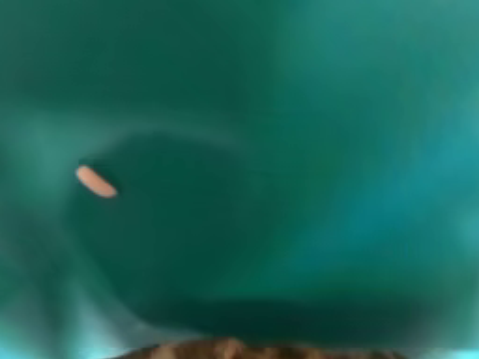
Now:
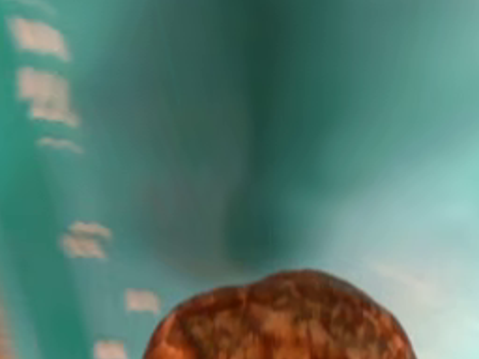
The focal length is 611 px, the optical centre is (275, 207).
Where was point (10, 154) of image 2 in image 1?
out of view
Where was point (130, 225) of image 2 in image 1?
out of view
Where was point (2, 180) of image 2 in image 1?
out of view
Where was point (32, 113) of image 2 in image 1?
out of view
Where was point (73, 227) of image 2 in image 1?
out of view
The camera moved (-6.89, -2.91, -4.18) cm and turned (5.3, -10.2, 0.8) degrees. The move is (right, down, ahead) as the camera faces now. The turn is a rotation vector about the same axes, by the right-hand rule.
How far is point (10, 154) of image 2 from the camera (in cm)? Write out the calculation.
In image 1: out of view, so can't triangulate
Depth ≈ 12.6 cm
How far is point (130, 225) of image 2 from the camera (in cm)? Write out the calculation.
In image 1: out of view, so can't triangulate
Depth ≈ 13.0 cm
